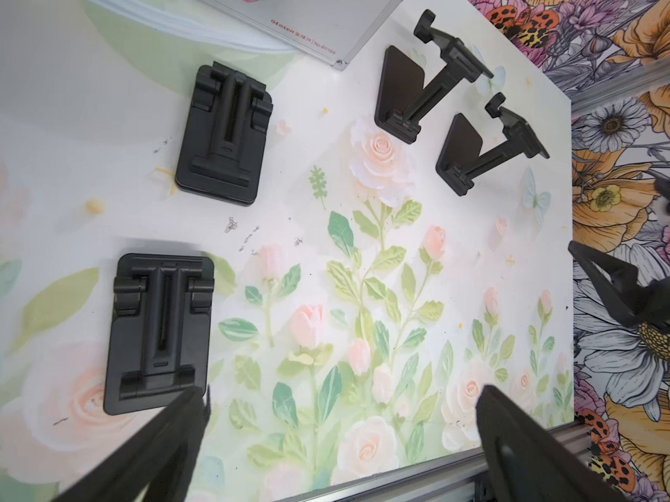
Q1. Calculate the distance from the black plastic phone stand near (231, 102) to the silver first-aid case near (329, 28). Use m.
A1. 0.128 metres

